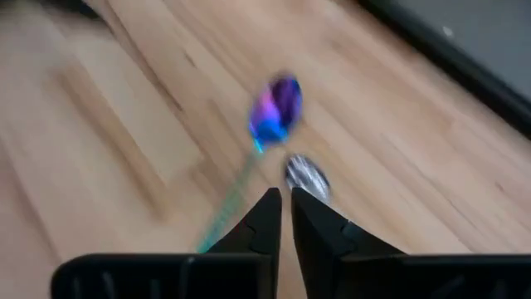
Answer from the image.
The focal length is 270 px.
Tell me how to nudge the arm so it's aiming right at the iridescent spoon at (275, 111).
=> Slide 0.0 centimetres to the left and 0.6 centimetres up.
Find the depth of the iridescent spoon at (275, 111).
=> Its depth is about 23.4 centimetres.
